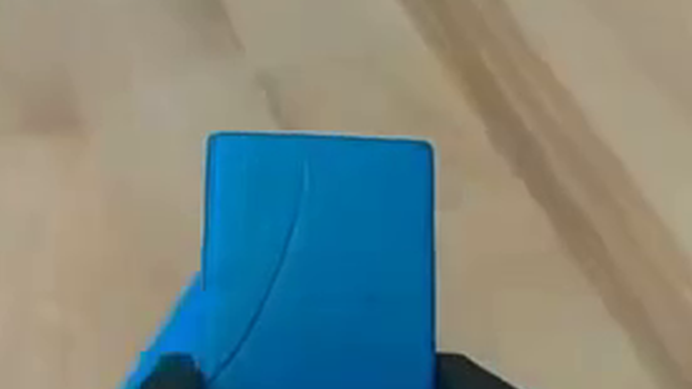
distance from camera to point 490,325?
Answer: Point 490,325 sits about 0.171 m away.
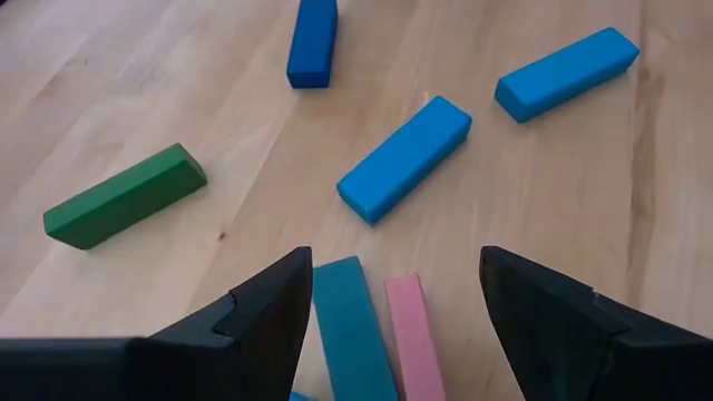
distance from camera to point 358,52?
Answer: Point 358,52 sits about 0.237 m away.
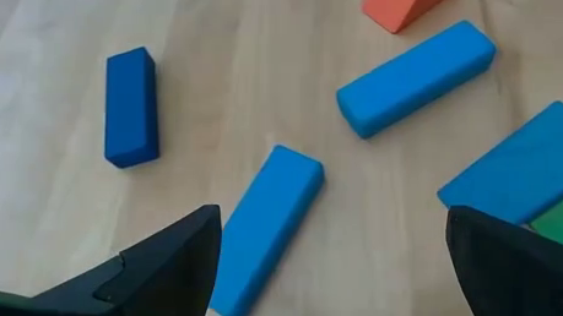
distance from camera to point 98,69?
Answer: Point 98,69 sits about 0.260 m away.
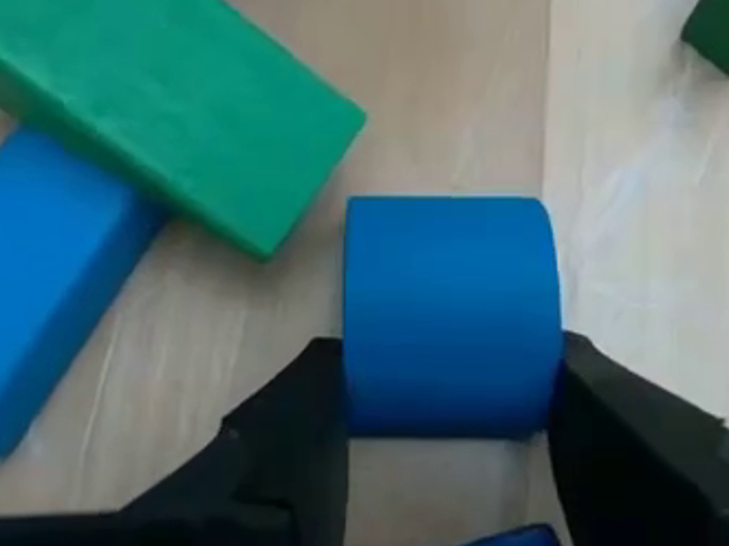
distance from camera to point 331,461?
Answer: Point 331,461 sits about 0.083 m away.
